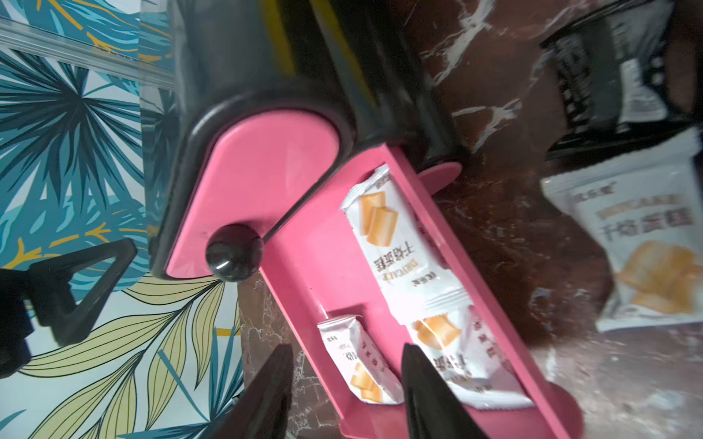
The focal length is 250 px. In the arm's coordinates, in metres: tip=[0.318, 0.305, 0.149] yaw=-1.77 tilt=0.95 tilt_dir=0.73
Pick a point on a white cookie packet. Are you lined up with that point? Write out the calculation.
White cookie packet: at (423, 290)
Spot straight below the gripper: (437, 315)
Offset right in the picture ≈ -0.006 m
Offset up in the picture ≈ 0.013 m
Picture right, in the arm's axes = (cos(yaw), sin(yaw)) = (cos(-1.77), sin(-1.77)) = (-0.198, -0.980)
Picture up, in the arm's axes = (-sin(yaw), cos(yaw)) = (0.980, -0.198)
Move = offset right × picture right + offset up × picture up = -0.006 × (-0.198, -0.980) + 0.013 × (0.980, -0.198) = (0.014, 0.003) m
Goal = tip + move = (0.318, 0.305) + (0.014, 0.003) = (0.332, 0.308) m
Length of the move = √(0.014² + 0.003²) = 0.014 m
Lined up (within 0.02 m)? 0.014 < 0.02, so yes
